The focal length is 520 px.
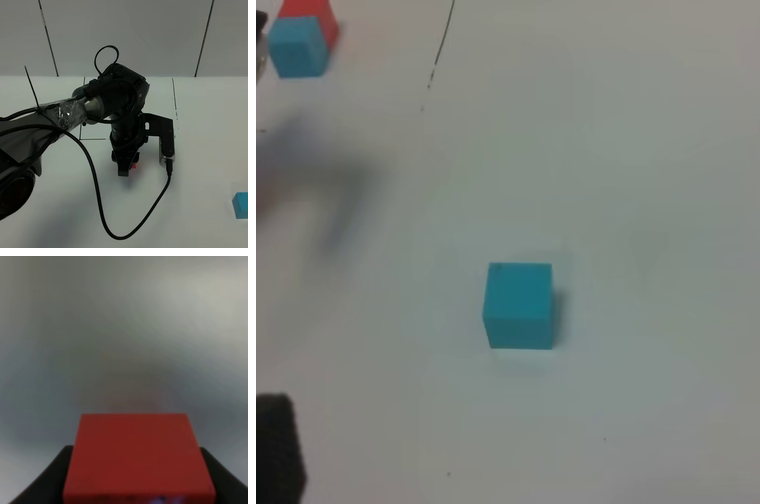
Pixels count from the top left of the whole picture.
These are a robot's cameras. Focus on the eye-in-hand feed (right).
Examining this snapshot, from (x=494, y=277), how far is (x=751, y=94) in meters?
0.339

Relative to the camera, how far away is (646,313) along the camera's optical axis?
0.392 meters

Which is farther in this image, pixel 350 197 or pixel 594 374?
pixel 350 197

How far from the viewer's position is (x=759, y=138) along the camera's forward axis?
1.585 ft

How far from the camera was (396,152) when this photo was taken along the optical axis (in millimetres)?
513

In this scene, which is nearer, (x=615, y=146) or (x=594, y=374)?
(x=594, y=374)

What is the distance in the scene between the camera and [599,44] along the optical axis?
58.4cm

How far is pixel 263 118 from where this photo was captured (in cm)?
55.9

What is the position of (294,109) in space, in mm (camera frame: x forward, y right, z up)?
(564, -224, 151)

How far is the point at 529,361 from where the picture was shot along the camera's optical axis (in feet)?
1.244

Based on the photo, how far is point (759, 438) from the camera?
33.2 centimetres

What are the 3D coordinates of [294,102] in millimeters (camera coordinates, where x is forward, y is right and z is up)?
(570, -226, 159)

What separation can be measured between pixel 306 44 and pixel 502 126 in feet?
0.737

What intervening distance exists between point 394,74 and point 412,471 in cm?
41.6

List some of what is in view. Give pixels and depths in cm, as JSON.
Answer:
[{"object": "template", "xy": [300, 40], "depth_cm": 55.3}]

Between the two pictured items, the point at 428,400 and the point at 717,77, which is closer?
the point at 428,400

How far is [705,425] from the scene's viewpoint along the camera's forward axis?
13.40 inches

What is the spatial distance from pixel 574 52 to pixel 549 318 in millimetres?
350
